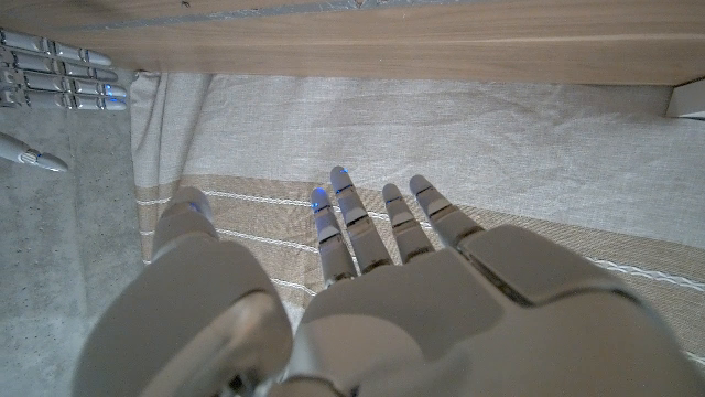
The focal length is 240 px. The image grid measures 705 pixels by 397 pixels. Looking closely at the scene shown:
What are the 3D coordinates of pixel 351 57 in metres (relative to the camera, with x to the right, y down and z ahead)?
(0.008, -0.239, 0.436)

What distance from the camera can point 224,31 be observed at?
0.397m

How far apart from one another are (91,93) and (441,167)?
0.580 metres

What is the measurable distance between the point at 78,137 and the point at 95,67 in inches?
22.04

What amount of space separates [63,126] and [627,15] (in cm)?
115.6

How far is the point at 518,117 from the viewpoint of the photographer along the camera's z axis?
45.0 centimetres

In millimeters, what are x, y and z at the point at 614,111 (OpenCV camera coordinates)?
(435, -139, 400)

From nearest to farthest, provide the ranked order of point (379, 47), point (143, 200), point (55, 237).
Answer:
point (379, 47) → point (55, 237) → point (143, 200)

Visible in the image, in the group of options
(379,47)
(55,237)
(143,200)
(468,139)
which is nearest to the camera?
(379,47)

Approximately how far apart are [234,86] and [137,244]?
26.89 inches

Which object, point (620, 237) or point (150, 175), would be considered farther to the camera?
point (150, 175)

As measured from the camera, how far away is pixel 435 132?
50.4cm

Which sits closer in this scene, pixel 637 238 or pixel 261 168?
pixel 637 238

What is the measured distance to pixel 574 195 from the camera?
1.397 feet

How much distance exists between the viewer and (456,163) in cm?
49.3

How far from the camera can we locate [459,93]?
0.484 m

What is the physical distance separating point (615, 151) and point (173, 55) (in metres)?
0.883

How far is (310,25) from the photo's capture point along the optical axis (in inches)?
13.39

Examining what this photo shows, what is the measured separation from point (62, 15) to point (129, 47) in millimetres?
134

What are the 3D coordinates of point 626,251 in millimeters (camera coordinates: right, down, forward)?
(466, 73, 410)

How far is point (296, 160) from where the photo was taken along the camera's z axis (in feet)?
2.092

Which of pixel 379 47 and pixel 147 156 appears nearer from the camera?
pixel 379 47

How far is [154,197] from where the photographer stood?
0.858 m
